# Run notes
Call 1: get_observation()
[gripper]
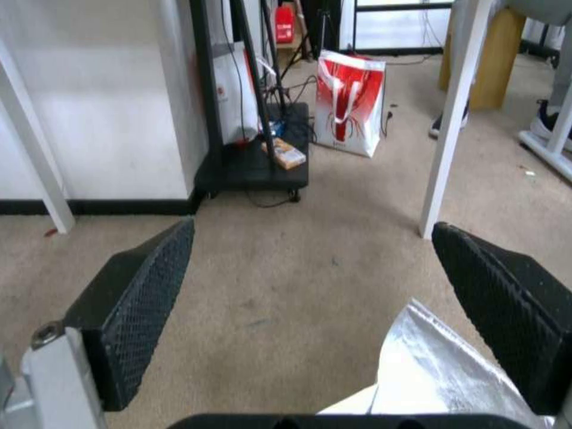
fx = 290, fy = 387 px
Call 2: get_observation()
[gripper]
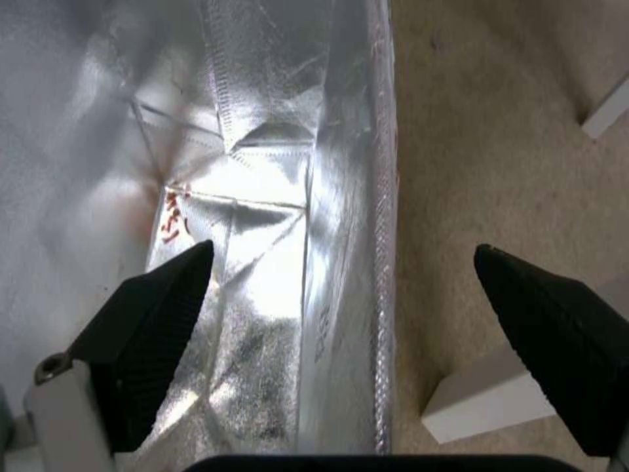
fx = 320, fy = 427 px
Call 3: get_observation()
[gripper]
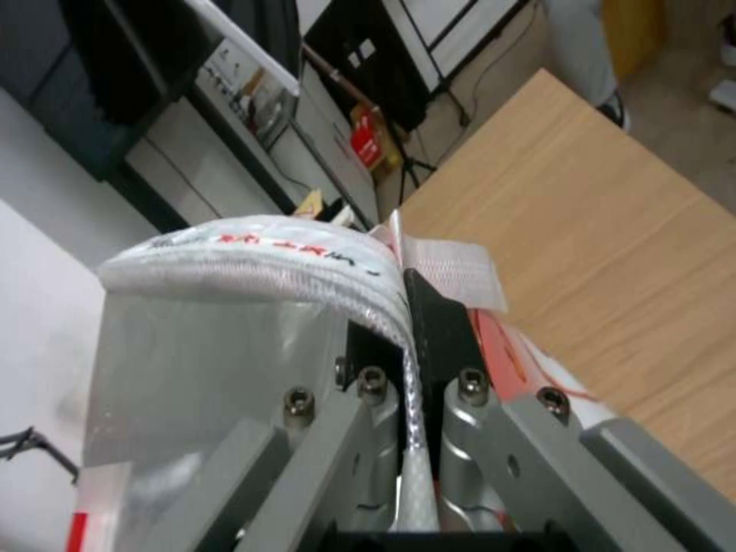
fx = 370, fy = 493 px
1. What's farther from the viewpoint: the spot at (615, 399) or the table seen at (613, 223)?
The table seen at (613, 223).
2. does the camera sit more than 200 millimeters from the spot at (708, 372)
Yes.
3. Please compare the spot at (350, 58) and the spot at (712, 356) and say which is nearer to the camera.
The spot at (712, 356).
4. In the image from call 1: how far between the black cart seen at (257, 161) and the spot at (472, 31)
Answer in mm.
738 millimeters.
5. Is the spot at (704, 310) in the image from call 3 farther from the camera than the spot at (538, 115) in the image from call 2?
No.
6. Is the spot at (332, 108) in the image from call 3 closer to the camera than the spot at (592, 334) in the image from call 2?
No.
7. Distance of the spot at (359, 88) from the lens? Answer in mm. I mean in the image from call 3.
2553 millimeters.
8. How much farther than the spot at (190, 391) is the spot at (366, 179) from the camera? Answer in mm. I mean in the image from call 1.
561 millimeters.
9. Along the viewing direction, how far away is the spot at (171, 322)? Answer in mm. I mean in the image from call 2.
84 millimeters.
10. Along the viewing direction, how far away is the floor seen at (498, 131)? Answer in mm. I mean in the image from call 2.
544 millimeters.
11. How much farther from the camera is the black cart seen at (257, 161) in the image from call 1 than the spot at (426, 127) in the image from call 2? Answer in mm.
609 millimeters.
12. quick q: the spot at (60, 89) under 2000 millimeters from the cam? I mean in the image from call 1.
Yes.
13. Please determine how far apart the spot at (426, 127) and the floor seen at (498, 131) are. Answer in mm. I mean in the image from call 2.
135 millimeters.
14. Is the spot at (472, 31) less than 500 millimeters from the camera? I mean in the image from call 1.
No.
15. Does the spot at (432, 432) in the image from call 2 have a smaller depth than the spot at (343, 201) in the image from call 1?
Yes.
